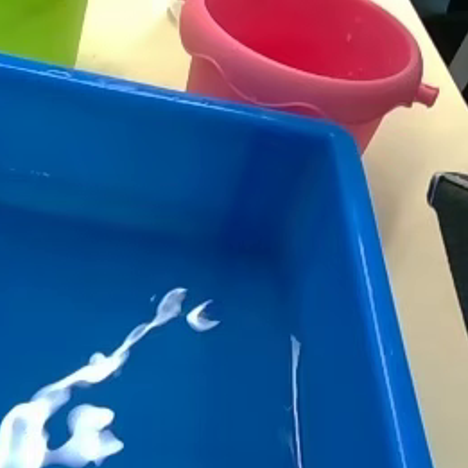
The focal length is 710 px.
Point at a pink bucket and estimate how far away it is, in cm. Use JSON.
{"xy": [278, 38], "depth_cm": 38.1}
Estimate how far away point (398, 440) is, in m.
0.164
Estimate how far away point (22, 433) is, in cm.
21.0
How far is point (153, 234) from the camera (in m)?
0.291
